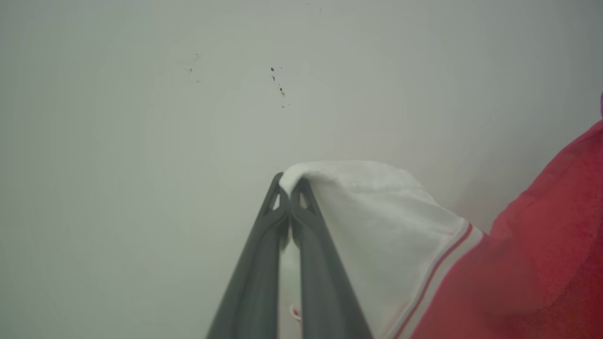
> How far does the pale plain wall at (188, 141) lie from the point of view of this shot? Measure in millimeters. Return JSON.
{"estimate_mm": 282}
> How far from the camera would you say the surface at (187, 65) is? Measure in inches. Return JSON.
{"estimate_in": 11.1}
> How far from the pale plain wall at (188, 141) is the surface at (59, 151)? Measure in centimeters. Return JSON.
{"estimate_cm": 15.9}
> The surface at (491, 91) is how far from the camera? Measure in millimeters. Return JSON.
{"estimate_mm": 345}
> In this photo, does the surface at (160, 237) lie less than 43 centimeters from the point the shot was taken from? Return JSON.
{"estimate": true}
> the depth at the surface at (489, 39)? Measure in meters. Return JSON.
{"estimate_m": 0.343}
